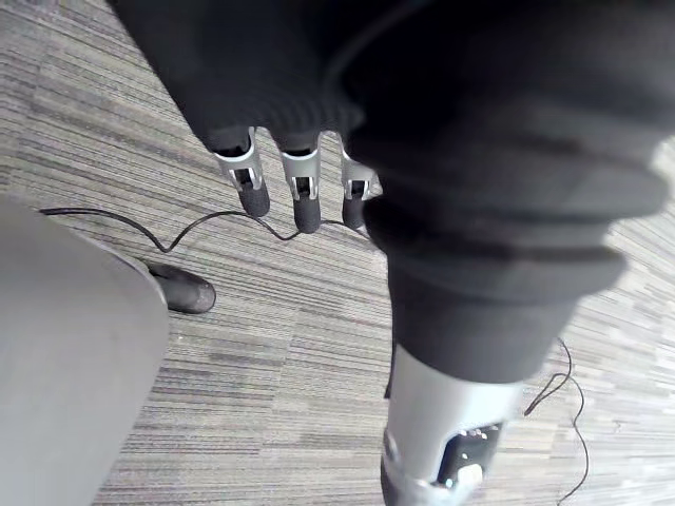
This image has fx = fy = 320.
point (82,430) z-depth: 13.1 centimeters
camera distance point (55,200) minus point (285,111): 39.6 centimeters
point (55,200) ↔ point (462,434) distance: 63.0 centimeters
